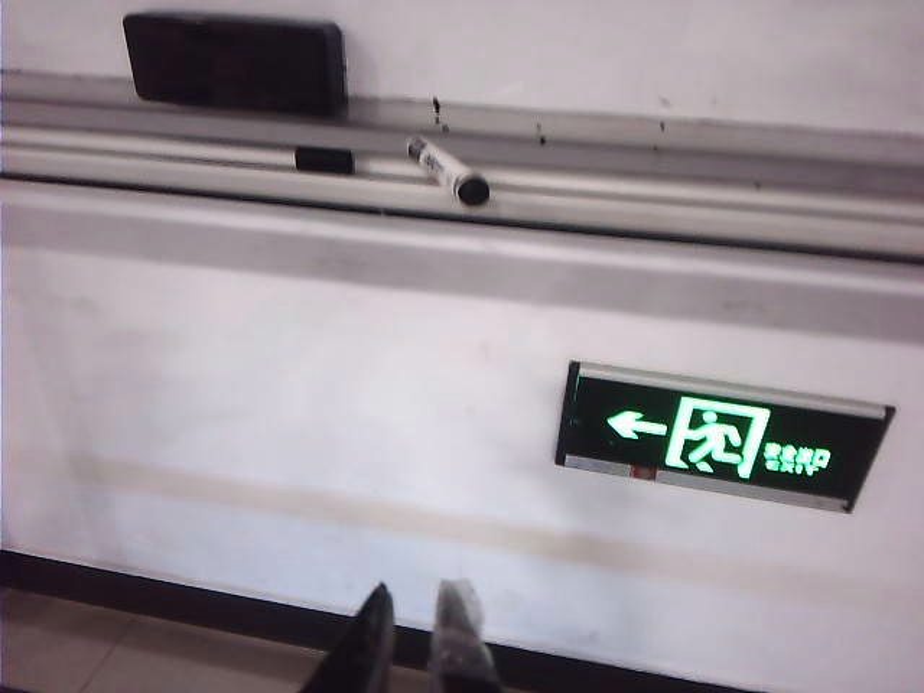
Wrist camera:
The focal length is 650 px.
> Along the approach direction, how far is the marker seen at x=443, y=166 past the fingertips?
27.6 cm
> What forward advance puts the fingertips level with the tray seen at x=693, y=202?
29.6 cm
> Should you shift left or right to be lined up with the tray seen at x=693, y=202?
right
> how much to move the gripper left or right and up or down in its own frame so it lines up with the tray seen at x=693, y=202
right 12.8 cm, down 4.3 cm
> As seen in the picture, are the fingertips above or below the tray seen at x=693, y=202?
below
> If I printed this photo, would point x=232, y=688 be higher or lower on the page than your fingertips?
lower
